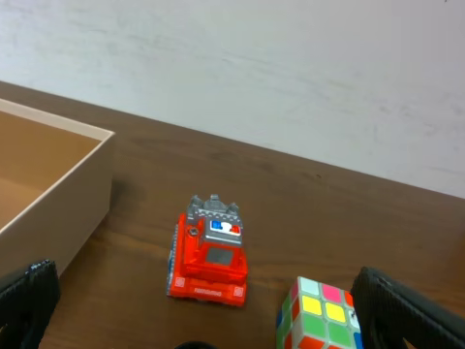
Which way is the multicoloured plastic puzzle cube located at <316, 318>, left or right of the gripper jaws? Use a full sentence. In this image, the multicoloured plastic puzzle cube located at <316, 318> sits on the gripper's right.
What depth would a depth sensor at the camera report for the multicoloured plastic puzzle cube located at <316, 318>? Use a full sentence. The distance between the lens and the multicoloured plastic puzzle cube located at <316, 318> is 0.227 m.
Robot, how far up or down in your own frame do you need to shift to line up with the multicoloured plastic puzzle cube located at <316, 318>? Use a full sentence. In the gripper's frame, the multicoloured plastic puzzle cube located at <316, 318> sits relative to its pointing line, up or down, at 0.119 m down.
